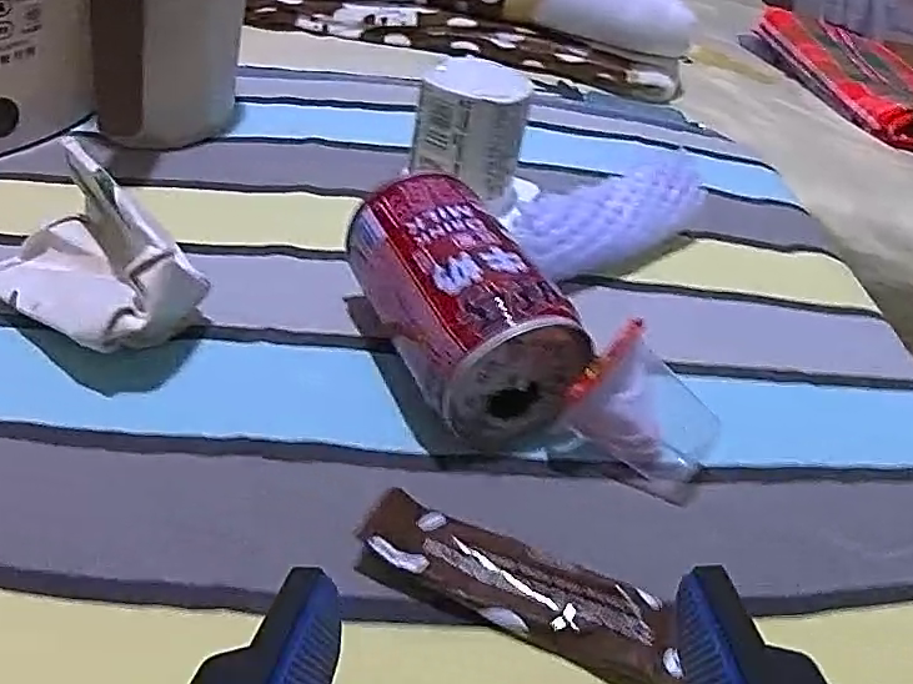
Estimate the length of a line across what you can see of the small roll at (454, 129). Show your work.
Real size ~ 4.6 cm
Endpoints: (415, 121), (522, 144)
Size in the image = sqrt((522 - 415)**2 + (144 - 121)**2) = 109 px
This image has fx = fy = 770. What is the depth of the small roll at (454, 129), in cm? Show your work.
Distance = focal length * real size / size in the image = 770 * 4.6 / 109 = 32.5 cm
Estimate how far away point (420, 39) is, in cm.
72.4
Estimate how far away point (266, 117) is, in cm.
38.0
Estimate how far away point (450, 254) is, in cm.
22.2
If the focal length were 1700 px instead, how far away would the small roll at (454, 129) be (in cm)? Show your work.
Distance = focal length * real size / size in the image = 1700 * 4.6 / 109 = 71.7 cm
